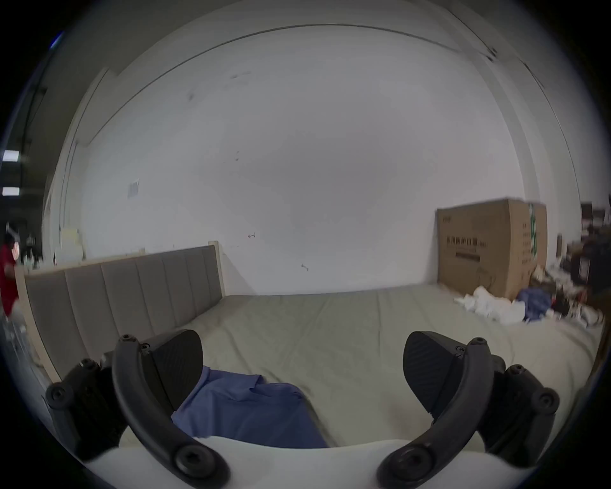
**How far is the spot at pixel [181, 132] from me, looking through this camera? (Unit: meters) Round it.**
1.14

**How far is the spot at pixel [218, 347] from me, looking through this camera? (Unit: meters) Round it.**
0.54

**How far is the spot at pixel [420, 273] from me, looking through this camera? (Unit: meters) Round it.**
1.07

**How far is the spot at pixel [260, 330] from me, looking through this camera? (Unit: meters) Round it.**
0.68

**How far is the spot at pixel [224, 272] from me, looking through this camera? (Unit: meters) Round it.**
1.20

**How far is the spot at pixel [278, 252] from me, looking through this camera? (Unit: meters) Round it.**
1.15

